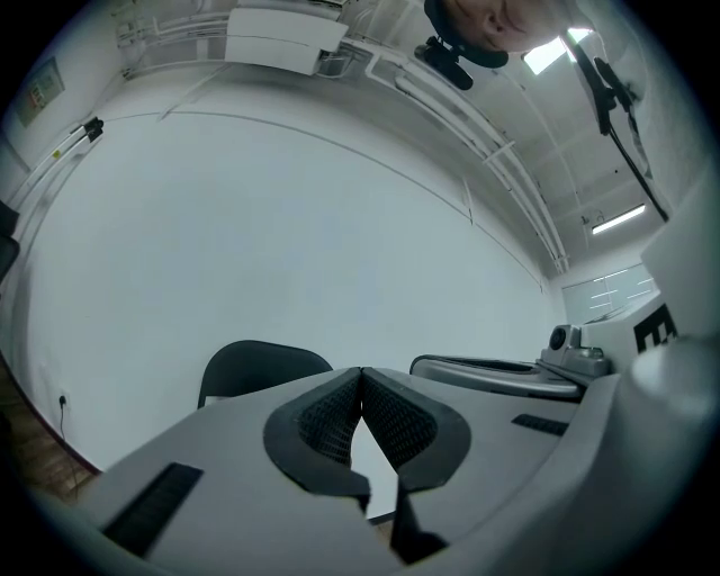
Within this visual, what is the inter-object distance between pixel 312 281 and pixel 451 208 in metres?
1.30

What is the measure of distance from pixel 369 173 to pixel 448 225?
69.1 centimetres

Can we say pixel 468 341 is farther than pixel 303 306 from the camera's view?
Yes

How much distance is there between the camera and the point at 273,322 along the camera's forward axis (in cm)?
56.5

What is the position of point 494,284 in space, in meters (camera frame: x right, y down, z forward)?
(1.214, -0.021, 1.305)

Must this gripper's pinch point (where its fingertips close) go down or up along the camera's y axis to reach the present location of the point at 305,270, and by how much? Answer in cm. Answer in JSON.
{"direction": "up", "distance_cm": 11.7}

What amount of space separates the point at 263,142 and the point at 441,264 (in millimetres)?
1283

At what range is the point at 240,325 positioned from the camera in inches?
20.22

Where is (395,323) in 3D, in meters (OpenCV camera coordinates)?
(0.165, 0.173, 0.772)

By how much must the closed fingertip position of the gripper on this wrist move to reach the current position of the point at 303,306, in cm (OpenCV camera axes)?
(-22.3, 2.3, 51.2)

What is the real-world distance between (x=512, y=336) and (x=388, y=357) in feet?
4.95

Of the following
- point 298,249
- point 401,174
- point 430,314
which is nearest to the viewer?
point 298,249

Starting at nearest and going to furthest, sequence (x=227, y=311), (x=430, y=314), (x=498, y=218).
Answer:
(x=227, y=311) < (x=430, y=314) < (x=498, y=218)

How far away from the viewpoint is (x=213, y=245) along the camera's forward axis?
1.718 feet

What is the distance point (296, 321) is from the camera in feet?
1.96

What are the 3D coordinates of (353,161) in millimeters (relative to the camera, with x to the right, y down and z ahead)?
(-39, -782, 921)

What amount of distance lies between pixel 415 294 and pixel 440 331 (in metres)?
0.27

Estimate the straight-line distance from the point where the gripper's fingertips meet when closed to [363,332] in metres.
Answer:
0.60

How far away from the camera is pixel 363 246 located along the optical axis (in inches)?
31.41

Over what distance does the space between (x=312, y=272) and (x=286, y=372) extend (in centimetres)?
38.6

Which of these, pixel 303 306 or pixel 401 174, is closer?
pixel 303 306

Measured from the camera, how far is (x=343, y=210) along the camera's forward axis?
80.1 cm

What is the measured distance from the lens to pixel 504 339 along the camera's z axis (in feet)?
4.00

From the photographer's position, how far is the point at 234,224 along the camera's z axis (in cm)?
57.3

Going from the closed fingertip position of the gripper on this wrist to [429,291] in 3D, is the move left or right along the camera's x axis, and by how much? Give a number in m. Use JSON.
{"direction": "right", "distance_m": 0.378}

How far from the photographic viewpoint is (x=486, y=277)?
4.125ft

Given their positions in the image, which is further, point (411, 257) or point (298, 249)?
point (411, 257)
